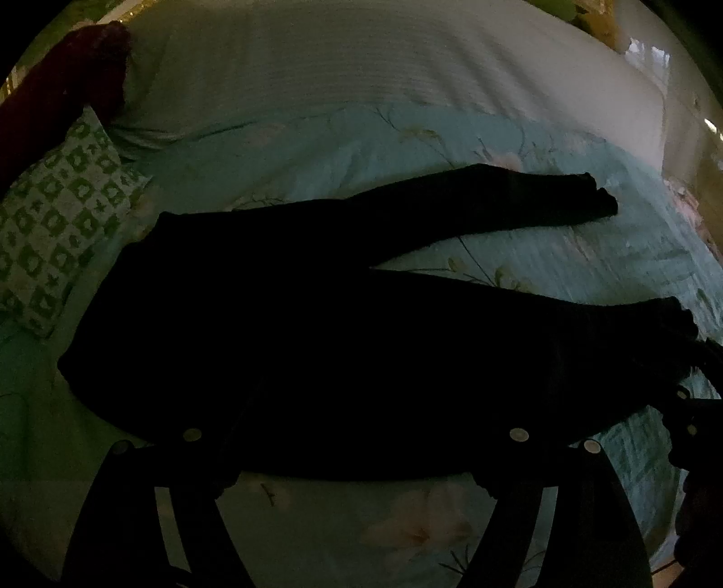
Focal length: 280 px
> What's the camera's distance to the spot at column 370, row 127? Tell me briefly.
36.4 cm or so.
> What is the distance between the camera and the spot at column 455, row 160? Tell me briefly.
Roughly 30.6 cm from the viewpoint.
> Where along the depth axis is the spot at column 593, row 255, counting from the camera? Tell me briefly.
Roughly 23.9 cm from the viewpoint.
